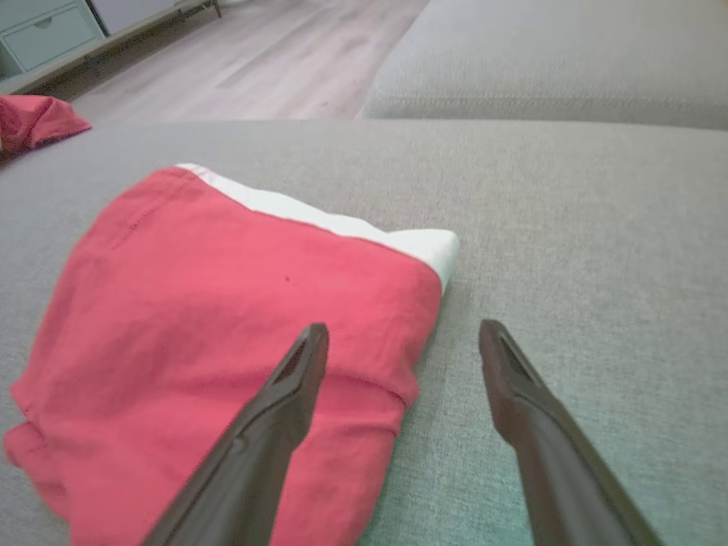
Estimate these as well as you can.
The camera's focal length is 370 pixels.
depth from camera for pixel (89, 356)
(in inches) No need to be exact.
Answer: Roughly 6 in.
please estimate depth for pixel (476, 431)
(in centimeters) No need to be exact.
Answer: 14 cm.
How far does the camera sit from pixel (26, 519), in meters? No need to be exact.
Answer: I'd say 0.16 m.
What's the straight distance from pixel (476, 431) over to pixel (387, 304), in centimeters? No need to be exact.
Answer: Around 6 cm, point to point.
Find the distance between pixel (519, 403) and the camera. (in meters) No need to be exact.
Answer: I'd say 0.08 m.
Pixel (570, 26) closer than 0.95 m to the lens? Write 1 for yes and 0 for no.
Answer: 1
